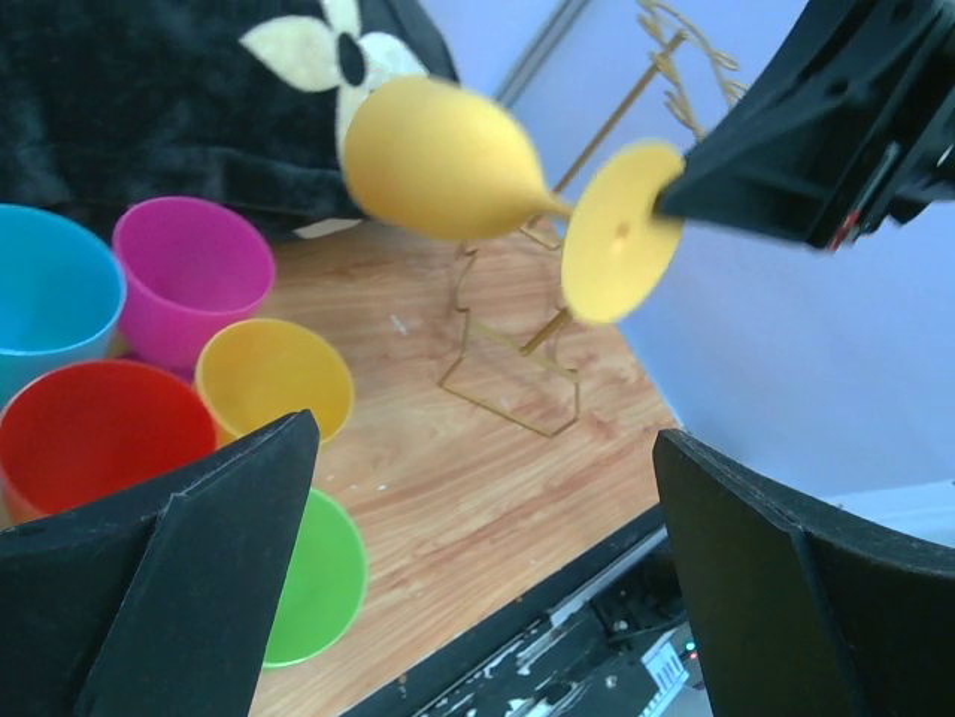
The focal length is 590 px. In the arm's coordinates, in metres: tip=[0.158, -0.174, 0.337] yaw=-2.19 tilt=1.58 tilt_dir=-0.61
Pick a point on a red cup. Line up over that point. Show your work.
Red cup: at (94, 429)
Going straight down, the gripper lands at: (198, 678)
Error right in the picture ≈ -0.103 m
Error up in the picture ≈ 0.079 m
Picture right, in the arm's axes = (cos(yaw), sin(yaw)) = (cos(-2.19), sin(-2.19)) = (-0.580, -0.814)
Picture up, in the arm's axes = (-sin(yaw), cos(yaw)) = (0.814, -0.580)
Move = error right · picture right + error up · picture up = -0.103 · (-0.580, -0.814) + 0.079 · (0.814, -0.580) = (0.124, 0.038) m
Target = tip + move = (0.158, -0.174) + (0.124, 0.038) = (0.282, -0.136) m
Distance to move = √(0.124² + 0.038²) = 0.130 m
Lined up to begin with (within 0.02 m)? 0.130 ≥ 0.02, so no
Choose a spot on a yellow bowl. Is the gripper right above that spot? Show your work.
Yellow bowl: at (263, 369)
Going straight down, the gripper lands at: (198, 678)
Error right in the picture ≈ -0.036 m (as if seen from straight overhead; perspective puts the point's pixel right of the landing spot)
Error up in the picture ≈ 0.147 m
Picture right, in the arm's axes = (cos(yaw), sin(yaw)) = (cos(-2.19), sin(-2.19)) = (-0.580, -0.814)
Picture up, in the arm's axes = (-sin(yaw), cos(yaw)) = (0.814, -0.580)
Move = error right · picture right + error up · picture up = -0.036 · (-0.580, -0.814) + 0.147 · (0.814, -0.580) = (0.141, -0.056) m
Target = tip + move = (0.158, -0.174) + (0.141, -0.056) = (0.299, -0.230) m
Distance to move = √(0.141² + (-0.056)²) = 0.152 m
Lined up (within 0.02 m)? 0.152 ≥ 0.02, so no
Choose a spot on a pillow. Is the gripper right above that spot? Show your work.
Pillow: at (224, 103)
Going straight down, the gripper lands at: (198, 678)
Error right in the picture ≈ -0.123 m (as if seen from straight overhead; perspective puts the point's pixel right of the landing spot)
Error up in the picture ≈ 0.300 m
Picture right, in the arm's axes = (cos(yaw), sin(yaw)) = (cos(-2.19), sin(-2.19)) = (-0.580, -0.814)
Picture up, in the arm's axes = (-sin(yaw), cos(yaw)) = (0.814, -0.580)
Move = error right · picture right + error up · picture up = -0.123 · (-0.580, -0.814) + 0.300 · (0.814, -0.580) = (0.316, -0.074) m
Target = tip + move = (0.158, -0.174) + (0.316, -0.074) = (0.474, -0.248) m
Distance to move = √(0.316² + (-0.074)²) = 0.325 m
Lined up (within 0.02 m)? 0.325 ≥ 0.02, so no
